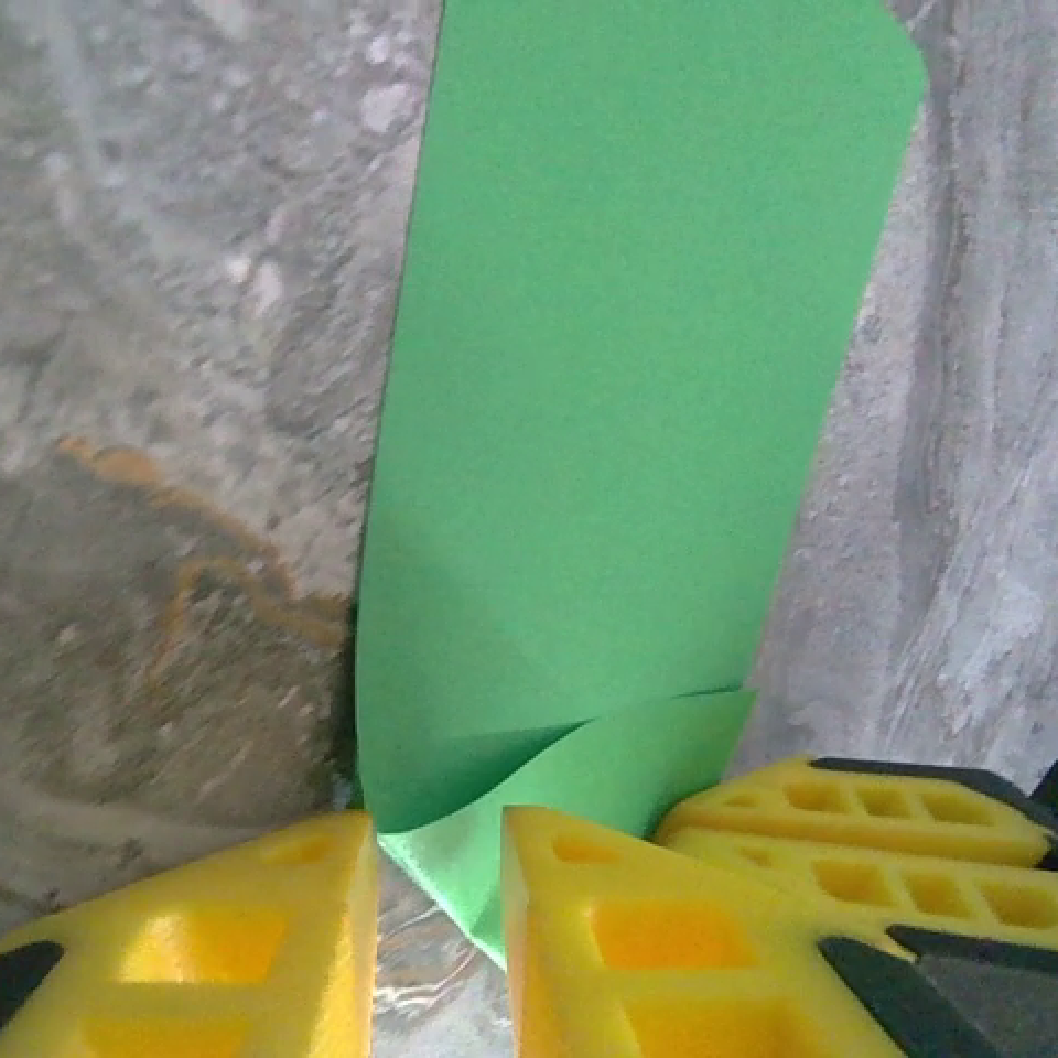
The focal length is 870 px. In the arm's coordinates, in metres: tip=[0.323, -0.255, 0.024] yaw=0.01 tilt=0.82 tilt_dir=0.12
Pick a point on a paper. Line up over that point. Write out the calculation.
Paper: pixel (633, 331)
Going straight down, the gripper lands at: (404, 835)
Gap right in the image ≈ 0.042 m
Gap up in the image ≈ 0.051 m
Image right, in the arm's axes = (cos(yaw), sin(yaw)) = (cos(0.01), sin(0.01)) = (1.000, 0.010)
Image up, in the arm's axes = (-sin(yaw), cos(yaw)) = (-0.010, 1.000)
Move = gap right × image right + gap up × image up = 0.042 × (1.000, 0.010) + 0.051 × (-0.010, 1.000) = (0.041, 0.051) m
New position = tip + move = (0.323, -0.255) + (0.041, 0.051) = (0.364, -0.204) m
Distance to move = √(0.041² + 0.051²) = 0.065 m
Already lined up (within 0.02 m)? 0.065 ≥ 0.02, so no
